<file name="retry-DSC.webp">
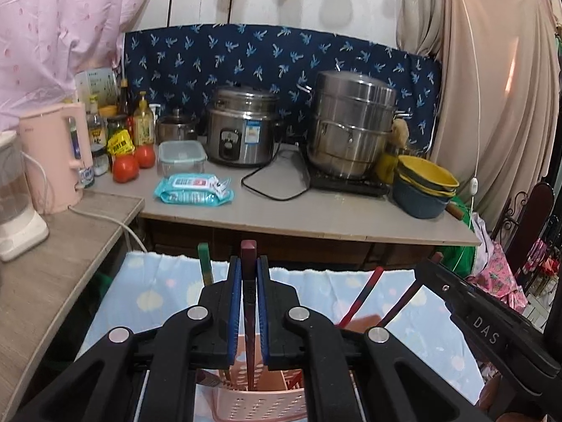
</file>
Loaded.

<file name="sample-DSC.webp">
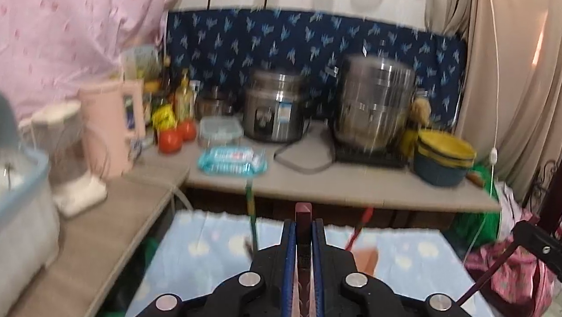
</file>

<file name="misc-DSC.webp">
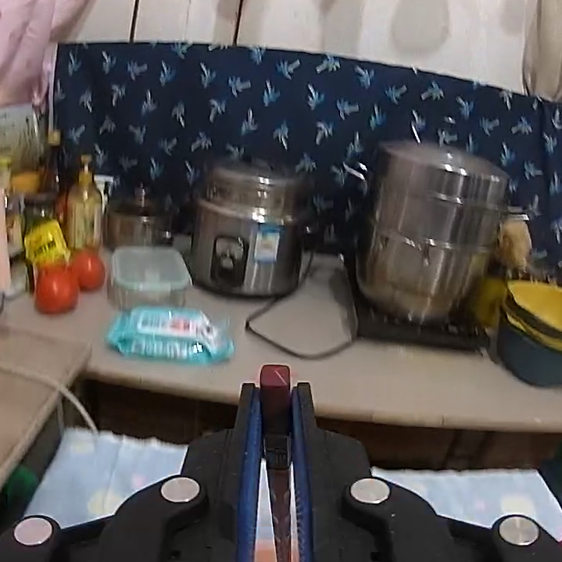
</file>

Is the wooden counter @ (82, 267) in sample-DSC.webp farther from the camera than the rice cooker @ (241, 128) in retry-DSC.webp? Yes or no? No
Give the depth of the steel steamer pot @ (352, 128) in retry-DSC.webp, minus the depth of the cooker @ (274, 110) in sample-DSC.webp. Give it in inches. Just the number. -10.2
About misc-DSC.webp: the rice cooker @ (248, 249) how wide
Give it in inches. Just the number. 8.5
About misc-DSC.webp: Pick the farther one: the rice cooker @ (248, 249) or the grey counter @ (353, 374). rice cooker
